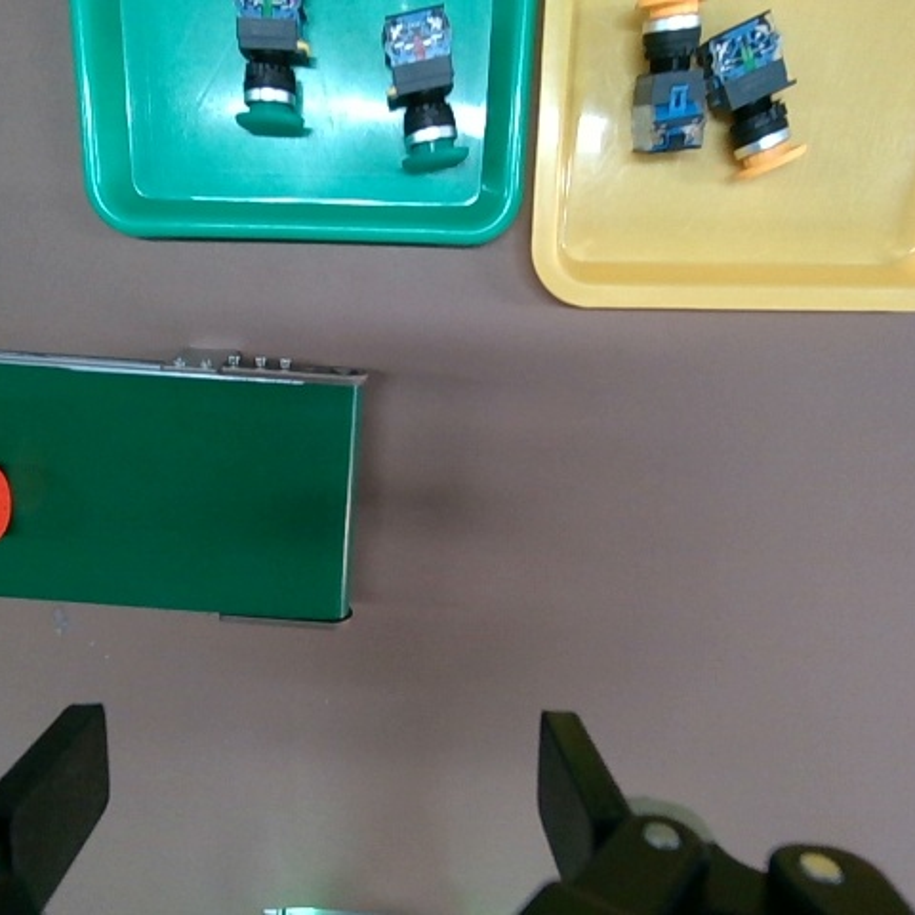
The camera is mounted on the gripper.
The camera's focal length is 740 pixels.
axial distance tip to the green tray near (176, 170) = 305 millimeters
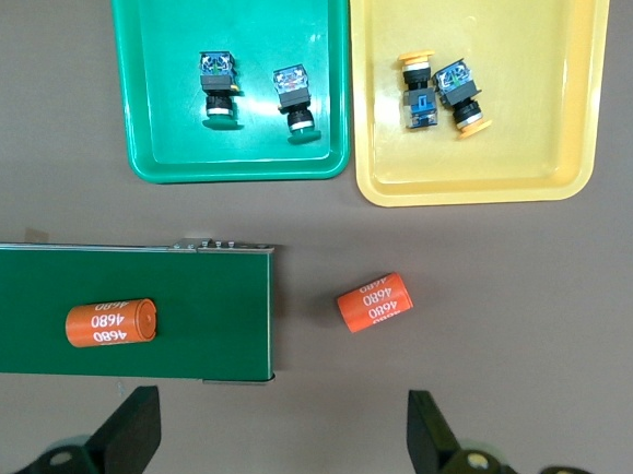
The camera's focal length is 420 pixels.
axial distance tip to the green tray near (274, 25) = 341 millimeters
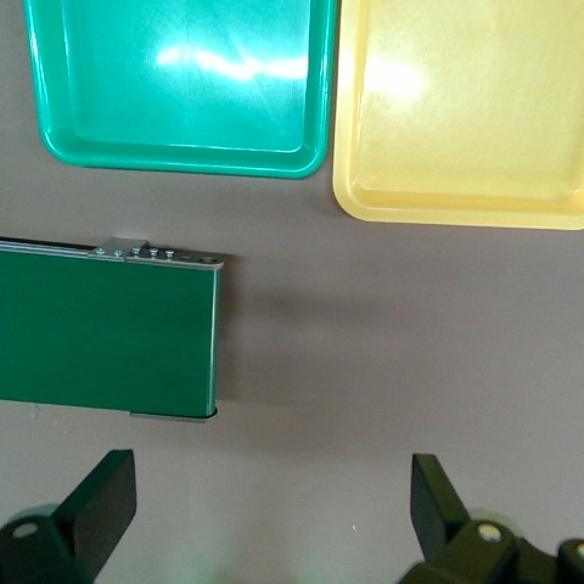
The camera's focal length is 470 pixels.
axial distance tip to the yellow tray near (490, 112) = 283 millimeters
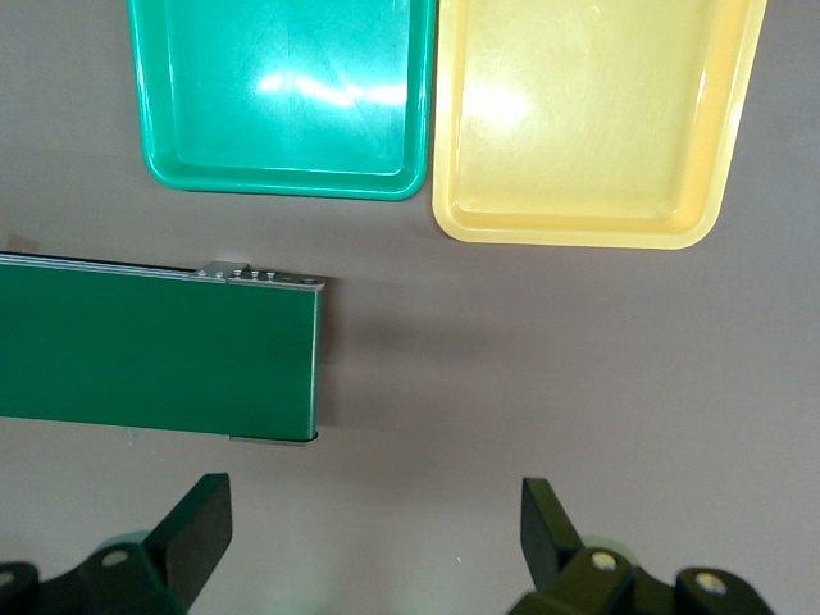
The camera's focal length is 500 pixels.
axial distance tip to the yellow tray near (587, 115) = 310 millimeters
